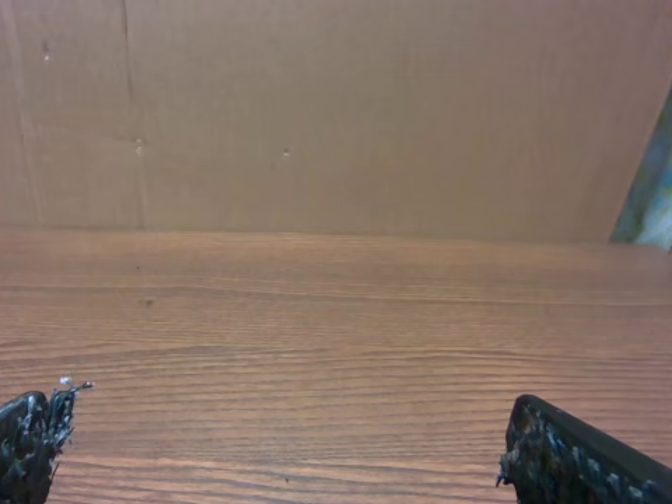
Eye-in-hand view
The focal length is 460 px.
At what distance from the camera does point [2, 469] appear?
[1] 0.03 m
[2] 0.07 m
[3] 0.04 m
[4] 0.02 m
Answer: 2
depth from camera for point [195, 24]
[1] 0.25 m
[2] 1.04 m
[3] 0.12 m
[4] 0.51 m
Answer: 4
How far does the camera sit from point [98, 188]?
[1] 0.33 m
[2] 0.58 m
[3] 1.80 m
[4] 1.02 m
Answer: 2
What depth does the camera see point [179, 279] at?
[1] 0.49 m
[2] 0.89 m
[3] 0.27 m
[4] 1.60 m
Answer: 1
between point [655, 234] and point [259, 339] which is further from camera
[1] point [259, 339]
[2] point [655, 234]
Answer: 2
